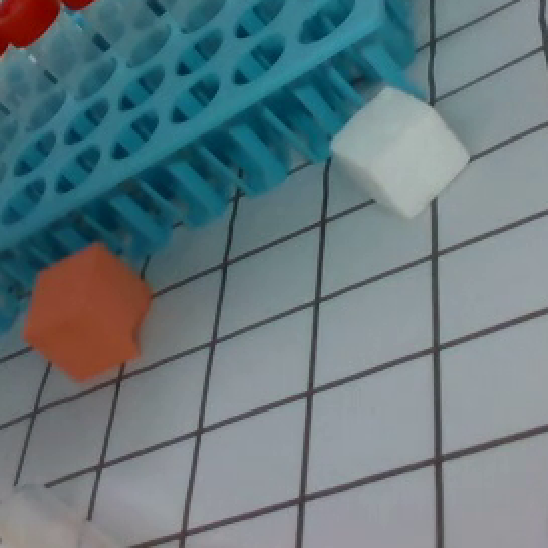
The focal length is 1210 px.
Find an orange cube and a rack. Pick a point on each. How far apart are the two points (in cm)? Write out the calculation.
Orange cube: pixel (87, 310), depth ~ 44.1 cm
Rack: pixel (193, 105), depth ~ 46.9 cm
Offset in the image plane ~ 8.5 cm
Depth offset = 46.9 - 44.1 = 2.8 cm
Distance = sqrt(offset in the image plane**2 + depth offset**2) = sqrt(8.5**2 + 2.8**2) = 8.9 cm
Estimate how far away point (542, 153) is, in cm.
38.6
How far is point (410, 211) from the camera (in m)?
0.406
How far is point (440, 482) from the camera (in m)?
0.331
